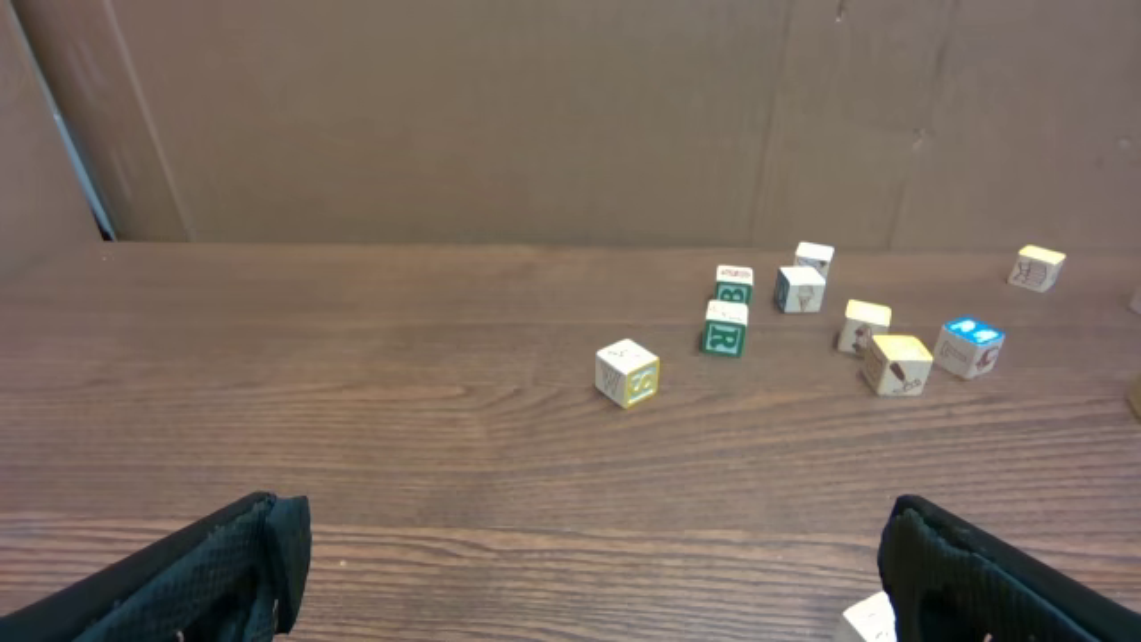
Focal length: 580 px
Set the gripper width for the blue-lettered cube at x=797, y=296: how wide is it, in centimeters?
3.8 centimeters

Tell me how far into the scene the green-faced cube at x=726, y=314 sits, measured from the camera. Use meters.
0.427 meters

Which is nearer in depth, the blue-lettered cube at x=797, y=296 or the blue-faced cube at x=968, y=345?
The blue-faced cube

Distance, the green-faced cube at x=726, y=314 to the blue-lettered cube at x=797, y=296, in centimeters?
9.2 centimeters

